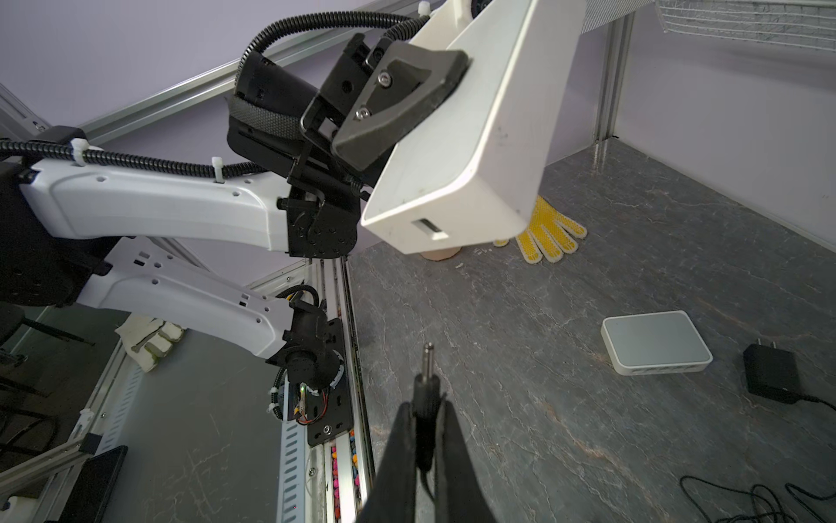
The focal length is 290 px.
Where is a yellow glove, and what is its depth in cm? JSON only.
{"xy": [550, 233], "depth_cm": 56.8}
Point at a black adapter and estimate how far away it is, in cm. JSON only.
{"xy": [769, 374], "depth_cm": 32.7}
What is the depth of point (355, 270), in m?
0.663
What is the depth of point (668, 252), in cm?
48.3
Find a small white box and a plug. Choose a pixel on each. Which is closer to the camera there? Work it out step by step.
Small white box: pixel (655, 341), depth ≈ 38.3 cm
Plug: pixel (427, 378), depth ≈ 8.8 cm
Depths: 8.8 < 38.3
Closer to the camera: plug
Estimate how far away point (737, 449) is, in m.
0.315
